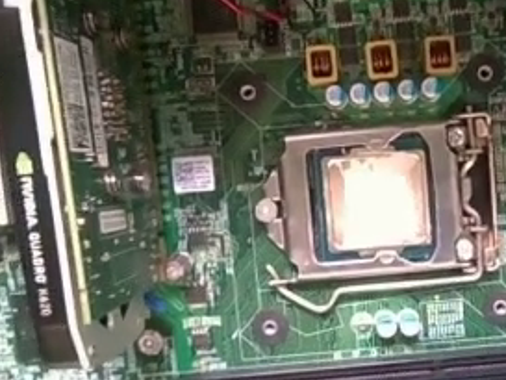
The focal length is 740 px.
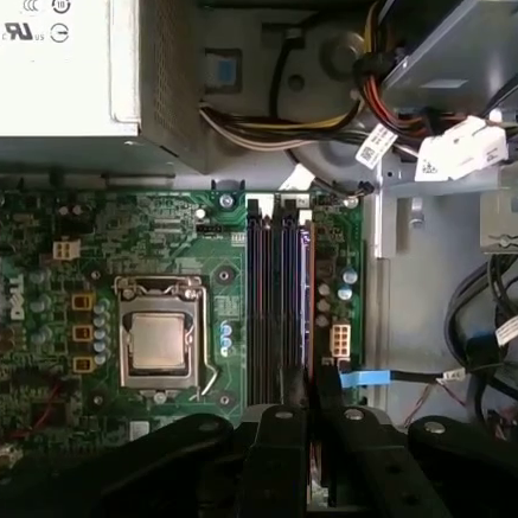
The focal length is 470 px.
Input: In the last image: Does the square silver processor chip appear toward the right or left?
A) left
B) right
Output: A)
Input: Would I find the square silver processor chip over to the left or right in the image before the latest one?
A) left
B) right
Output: B)
